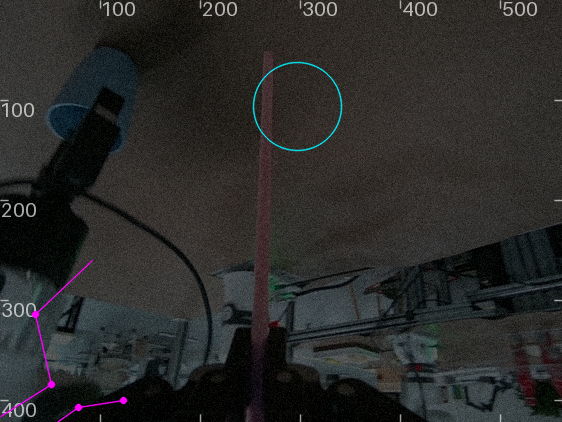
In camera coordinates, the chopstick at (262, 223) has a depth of 7 in.
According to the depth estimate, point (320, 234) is 32 in from the camera.
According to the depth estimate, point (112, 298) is 53 in from the camera.
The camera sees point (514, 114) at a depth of 19 in.
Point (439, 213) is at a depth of 28 in.
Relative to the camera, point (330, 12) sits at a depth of 15 in.
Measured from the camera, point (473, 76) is 17 in away.
